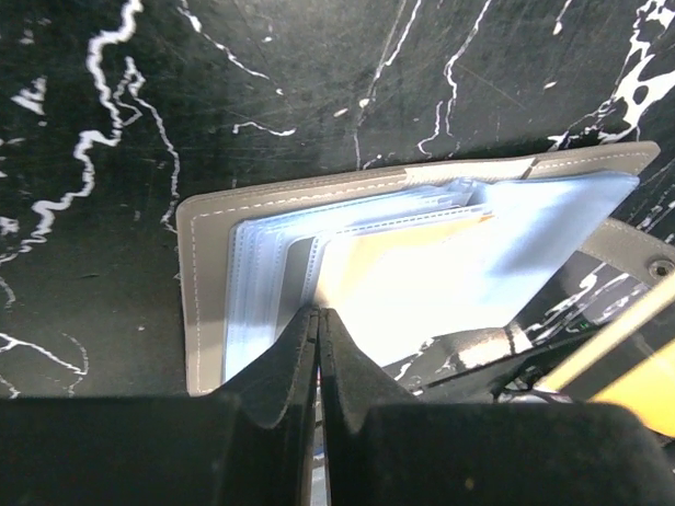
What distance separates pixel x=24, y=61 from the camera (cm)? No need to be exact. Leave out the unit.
7

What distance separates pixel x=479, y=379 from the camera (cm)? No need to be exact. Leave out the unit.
41

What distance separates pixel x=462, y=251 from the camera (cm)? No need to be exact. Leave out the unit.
16

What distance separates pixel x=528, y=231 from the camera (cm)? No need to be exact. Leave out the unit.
17

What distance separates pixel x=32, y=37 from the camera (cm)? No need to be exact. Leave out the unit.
7

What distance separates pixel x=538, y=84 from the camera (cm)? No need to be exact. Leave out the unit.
12

